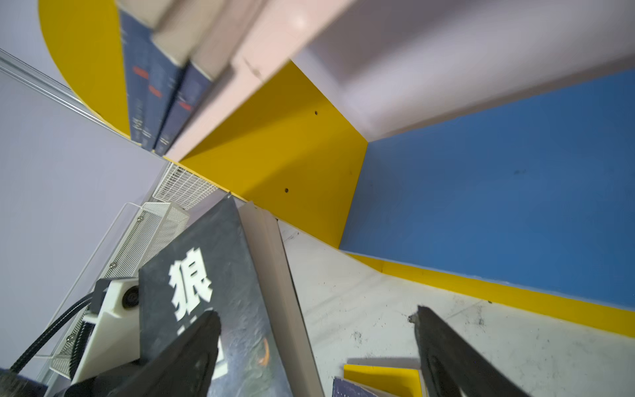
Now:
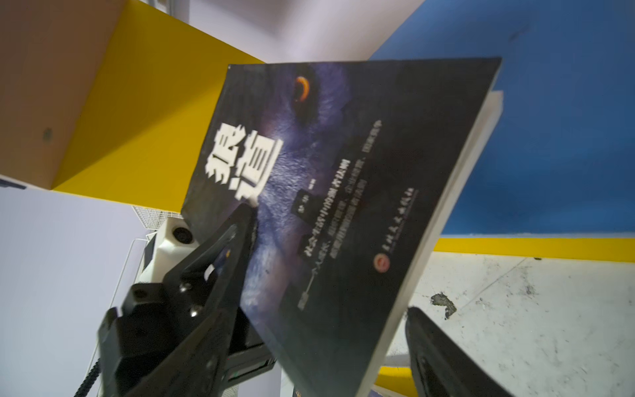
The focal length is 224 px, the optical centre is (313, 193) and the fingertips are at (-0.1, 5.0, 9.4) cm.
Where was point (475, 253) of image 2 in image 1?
[448, 290]
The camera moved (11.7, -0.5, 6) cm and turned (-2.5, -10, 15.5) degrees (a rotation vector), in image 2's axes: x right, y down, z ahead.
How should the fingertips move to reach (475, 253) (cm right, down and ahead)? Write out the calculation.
Same point in image 1: (448, 290)
Lens distortion: small
Without the rotation = (448, 290) rotated by (2.5, 10, -15.5) degrees = (529, 242)
Parallax in x = 529 - 475 = 54 px
Pixels from centre = 529 - 313 = 216 px
Depth = (focal length · move right - pixels from centre · move ahead) / parallax = (224 · 11.7 - 216 · 6) / 54 = (2620.8 - 1296) / 54 = 1324.8 / 54 = 24.5 cm
Right of the camera ≈ 17.8 cm
Down from the camera ≈ 6.2 cm
From the fingertips = (right, down, depth) - fingertips = (17.8, 6.2, 24.5) - (-0.1, 5.0, 9.4) = (17.9, 1.2, 15.1) cm
Would closing now pinch that exact spot? no
